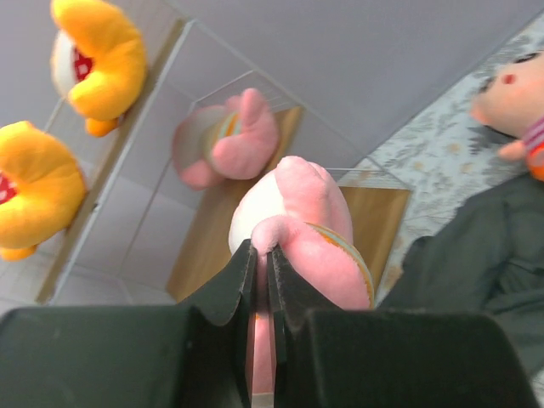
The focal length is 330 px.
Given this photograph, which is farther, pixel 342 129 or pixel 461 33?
pixel 342 129

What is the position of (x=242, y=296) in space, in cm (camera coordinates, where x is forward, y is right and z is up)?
(8.6, -0.6, -2.3)

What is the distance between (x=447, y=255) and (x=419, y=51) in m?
0.325

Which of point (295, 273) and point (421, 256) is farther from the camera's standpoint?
point (421, 256)

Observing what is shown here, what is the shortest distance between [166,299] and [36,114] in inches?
14.91

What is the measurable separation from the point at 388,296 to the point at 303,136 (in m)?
0.321

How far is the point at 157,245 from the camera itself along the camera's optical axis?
57.8 centimetres

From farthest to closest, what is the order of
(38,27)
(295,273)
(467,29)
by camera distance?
(467,29) → (38,27) → (295,273)

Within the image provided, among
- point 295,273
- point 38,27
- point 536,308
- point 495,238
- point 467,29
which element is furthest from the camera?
point 467,29

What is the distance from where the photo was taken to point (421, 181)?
0.525 metres

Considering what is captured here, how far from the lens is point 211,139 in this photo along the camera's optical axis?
0.390 meters

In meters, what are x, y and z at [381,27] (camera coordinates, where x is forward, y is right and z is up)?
(0.493, 0.173, 0.268)

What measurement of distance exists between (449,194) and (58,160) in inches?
19.07

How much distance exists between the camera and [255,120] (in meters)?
0.365

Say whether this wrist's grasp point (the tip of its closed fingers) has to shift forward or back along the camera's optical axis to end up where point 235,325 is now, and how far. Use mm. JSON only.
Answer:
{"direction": "back", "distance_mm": 82}

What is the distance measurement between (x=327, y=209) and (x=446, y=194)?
383 mm

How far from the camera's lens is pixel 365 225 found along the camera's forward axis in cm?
56.2

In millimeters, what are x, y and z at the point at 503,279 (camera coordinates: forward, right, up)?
(375, 272, -82)

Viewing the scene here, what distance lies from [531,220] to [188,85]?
0.508 meters

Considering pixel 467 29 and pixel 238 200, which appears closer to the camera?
pixel 238 200

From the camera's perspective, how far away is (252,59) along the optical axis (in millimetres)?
517

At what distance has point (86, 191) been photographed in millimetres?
302

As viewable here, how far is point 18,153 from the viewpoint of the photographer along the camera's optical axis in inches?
9.95

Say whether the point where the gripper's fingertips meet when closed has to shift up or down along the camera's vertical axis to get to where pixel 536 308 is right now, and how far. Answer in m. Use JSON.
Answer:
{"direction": "down", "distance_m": 0.085}

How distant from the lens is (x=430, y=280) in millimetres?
424

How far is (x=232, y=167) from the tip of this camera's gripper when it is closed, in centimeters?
22.2

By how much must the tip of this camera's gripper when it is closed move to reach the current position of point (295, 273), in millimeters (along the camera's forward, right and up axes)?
(-47, 11, -2)
